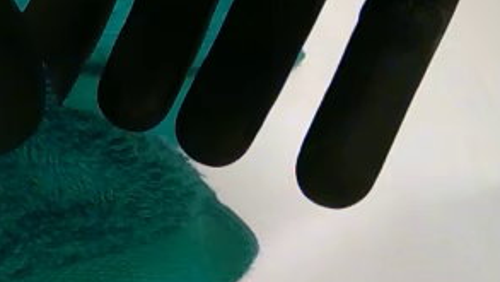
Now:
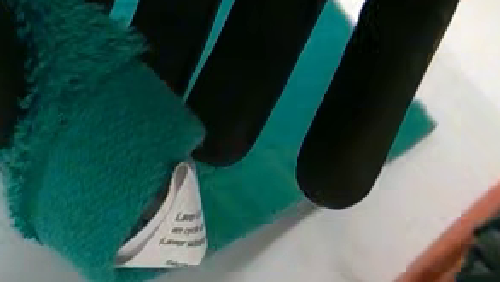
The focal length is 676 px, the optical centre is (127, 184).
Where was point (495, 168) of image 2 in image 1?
out of view
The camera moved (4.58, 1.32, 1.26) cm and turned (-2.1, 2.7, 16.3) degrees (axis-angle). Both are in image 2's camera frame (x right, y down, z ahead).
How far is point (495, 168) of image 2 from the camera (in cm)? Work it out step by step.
Same point in image 1: out of view, so can't triangulate
Depth ≈ 37.4 cm
